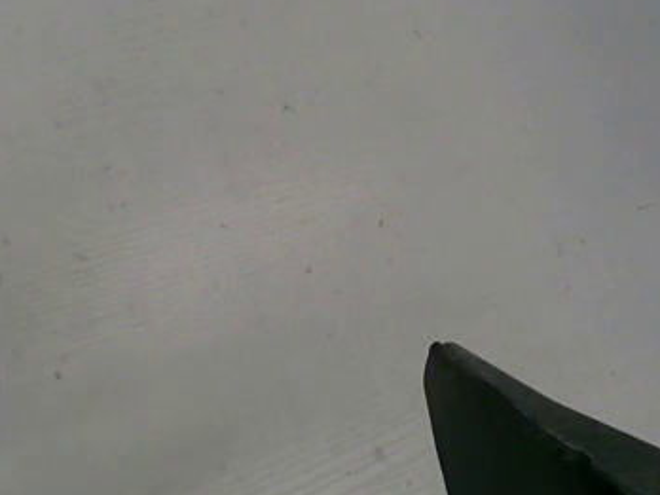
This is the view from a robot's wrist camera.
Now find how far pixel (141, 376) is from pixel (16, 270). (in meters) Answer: 0.07m
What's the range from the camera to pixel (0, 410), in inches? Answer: 11in
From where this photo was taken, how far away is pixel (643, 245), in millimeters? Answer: 416mm
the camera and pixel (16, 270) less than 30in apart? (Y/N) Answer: Y
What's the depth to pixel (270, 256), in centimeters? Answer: 33cm
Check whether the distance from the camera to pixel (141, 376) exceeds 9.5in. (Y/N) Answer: Y
